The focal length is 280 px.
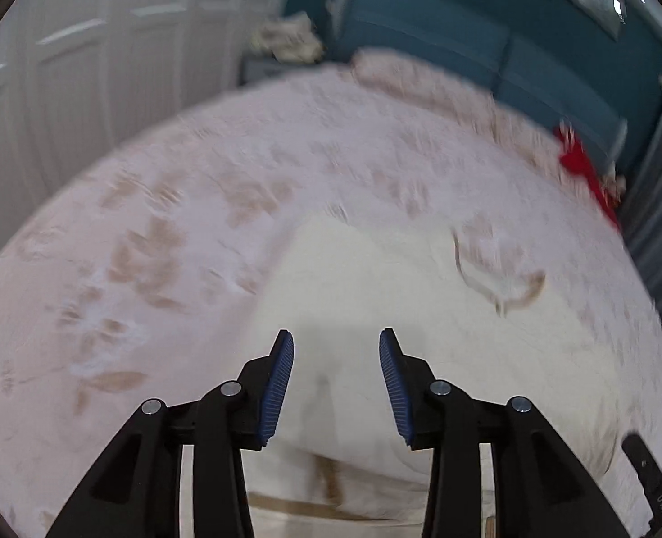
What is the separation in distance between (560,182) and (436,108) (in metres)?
0.689

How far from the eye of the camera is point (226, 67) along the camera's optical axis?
1.161 meters

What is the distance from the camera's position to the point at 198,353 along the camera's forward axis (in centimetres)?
20.7

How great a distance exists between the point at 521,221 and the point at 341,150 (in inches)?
16.73

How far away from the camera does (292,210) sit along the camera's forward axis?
34.7cm

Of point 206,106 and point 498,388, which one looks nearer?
point 498,388

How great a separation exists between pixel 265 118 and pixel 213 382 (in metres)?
0.526

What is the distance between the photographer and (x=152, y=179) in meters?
0.320

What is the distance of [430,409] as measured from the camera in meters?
0.068

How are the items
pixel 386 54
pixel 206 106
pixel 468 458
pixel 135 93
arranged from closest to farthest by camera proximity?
pixel 468 458
pixel 206 106
pixel 135 93
pixel 386 54

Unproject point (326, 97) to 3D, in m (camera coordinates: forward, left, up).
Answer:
(0.729, 0.015, 0.522)

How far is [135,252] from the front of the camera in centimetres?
24.7

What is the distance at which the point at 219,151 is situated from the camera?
1.310 ft

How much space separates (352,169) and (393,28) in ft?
4.070

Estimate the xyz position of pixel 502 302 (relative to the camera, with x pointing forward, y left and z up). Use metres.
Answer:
(0.328, -0.235, -0.047)

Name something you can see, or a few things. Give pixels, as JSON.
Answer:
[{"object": "large cream garment", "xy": [368, 286]}]

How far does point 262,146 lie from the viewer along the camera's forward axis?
43.6 cm

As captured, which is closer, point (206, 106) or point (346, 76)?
point (206, 106)
